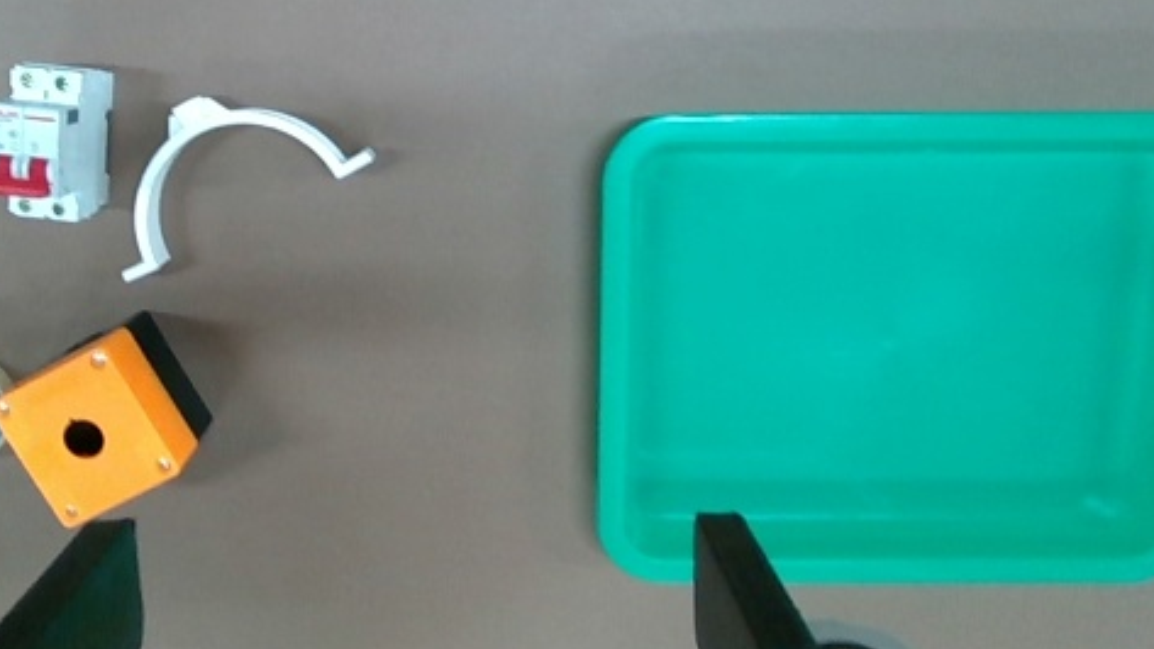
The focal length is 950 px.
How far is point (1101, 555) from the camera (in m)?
0.522
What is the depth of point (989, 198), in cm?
50.9
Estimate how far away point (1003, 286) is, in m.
0.518
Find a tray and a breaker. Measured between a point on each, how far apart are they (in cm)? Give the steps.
Tray: pixel (921, 342), depth ≈ 52.5 cm
Breaker: pixel (47, 135), depth ≈ 45.1 cm
Gap in the image plane ≈ 46.7 cm
Depth gap = 52.5 - 45.1 = 7.4 cm
Total distance = √(gap in the image plane² + depth gap²) = √(46.7² + 7.4²) = 47.3 cm
